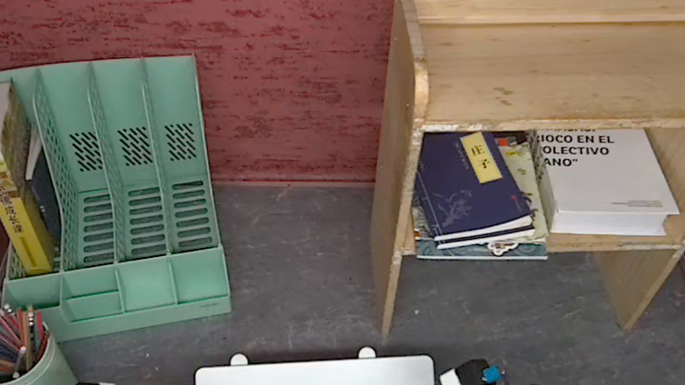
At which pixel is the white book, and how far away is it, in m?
(598, 181), 0.894 m
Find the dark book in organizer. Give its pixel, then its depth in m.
(41, 181), 1.015 m
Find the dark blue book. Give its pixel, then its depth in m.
(469, 194), 0.888 m
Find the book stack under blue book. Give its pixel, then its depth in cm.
(535, 247), 86.3 cm
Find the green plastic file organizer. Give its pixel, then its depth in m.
(120, 152), 1.165 m
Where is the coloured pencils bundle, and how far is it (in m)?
(3, 342), 0.865 m
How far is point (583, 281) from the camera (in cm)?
110.7
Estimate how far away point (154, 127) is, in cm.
113.2
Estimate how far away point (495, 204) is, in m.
0.88
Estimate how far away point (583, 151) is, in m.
0.93
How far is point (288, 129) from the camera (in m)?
1.17
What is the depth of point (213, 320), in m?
1.05
